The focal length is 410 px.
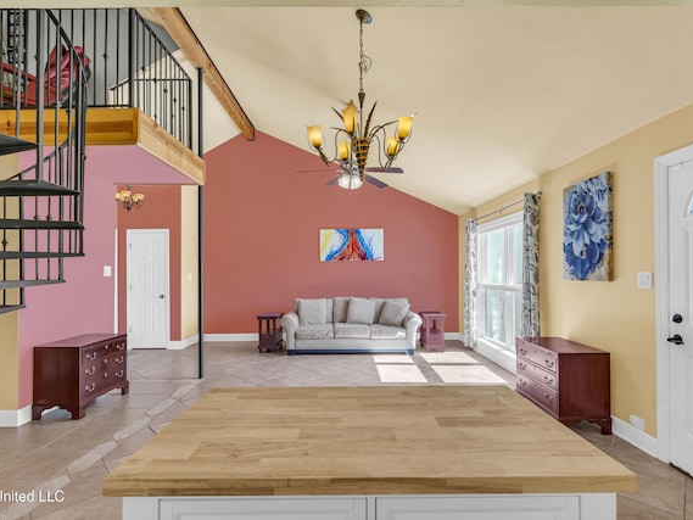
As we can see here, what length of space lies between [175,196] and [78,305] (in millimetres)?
3089

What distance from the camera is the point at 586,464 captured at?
2.96ft

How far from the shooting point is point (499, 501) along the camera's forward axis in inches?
34.5

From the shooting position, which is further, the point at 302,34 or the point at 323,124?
the point at 323,124

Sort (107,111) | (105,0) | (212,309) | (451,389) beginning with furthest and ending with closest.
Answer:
1. (212,309)
2. (107,111)
3. (451,389)
4. (105,0)

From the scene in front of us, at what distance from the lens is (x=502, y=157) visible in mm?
4455

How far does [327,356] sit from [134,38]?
464 centimetres

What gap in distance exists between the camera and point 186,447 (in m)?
0.99

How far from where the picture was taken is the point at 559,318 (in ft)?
13.8

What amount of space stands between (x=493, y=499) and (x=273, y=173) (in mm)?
7254

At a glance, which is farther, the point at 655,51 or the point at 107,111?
the point at 107,111

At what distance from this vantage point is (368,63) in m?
3.65

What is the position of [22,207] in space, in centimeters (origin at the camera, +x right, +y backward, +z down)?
(-271, -344, -44)

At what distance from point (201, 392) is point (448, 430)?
3954 mm

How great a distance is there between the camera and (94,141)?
3.10 meters

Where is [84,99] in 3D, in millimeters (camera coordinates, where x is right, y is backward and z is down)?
(-1804, -2832, -1107)

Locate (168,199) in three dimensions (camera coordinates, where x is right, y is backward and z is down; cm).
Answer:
(-301, -696, -103)

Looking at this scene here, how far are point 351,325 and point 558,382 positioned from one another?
368cm

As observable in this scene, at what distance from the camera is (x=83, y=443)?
3.13m

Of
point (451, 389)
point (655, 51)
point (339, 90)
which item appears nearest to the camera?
point (451, 389)

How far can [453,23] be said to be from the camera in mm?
2802

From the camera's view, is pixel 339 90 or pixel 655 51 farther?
pixel 339 90

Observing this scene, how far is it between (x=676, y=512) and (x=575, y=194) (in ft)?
8.28
